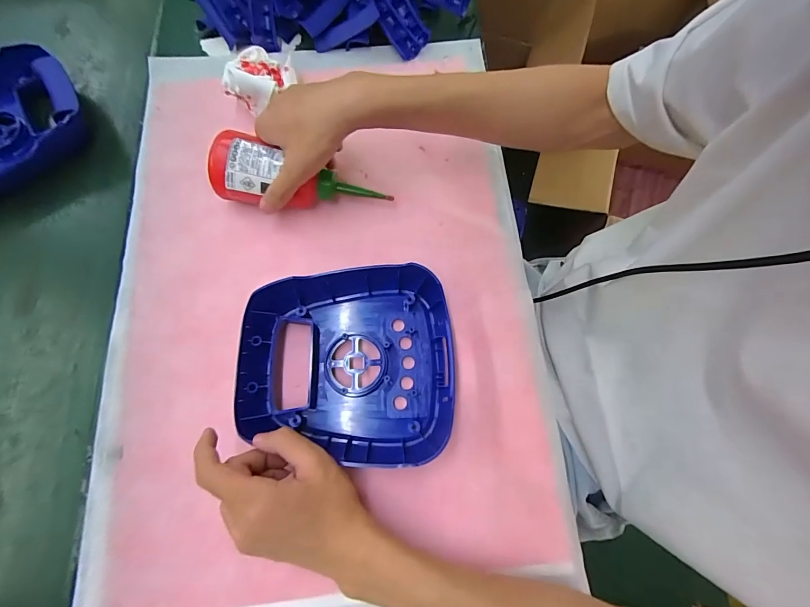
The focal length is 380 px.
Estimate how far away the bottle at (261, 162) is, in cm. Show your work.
Opposite edges: (213, 140), (393, 200)
Real size ≈ 18.7 cm
Size in pixels = √((393 − 213)² + (200 − 140)²) = 190 px
Depth = focal length × real size / size in pixels = 380 × 18.7 / 190 = 37.4 cm
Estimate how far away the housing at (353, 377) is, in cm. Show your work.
Opposite edges: (236, 365), (456, 365)
Real size ≈ 19.2 cm
Size in pixels = 456 − 236 = 220 px
Depth = focal length × real size / size in pixels = 380 × 19.2 / 220 = 33.2 cm
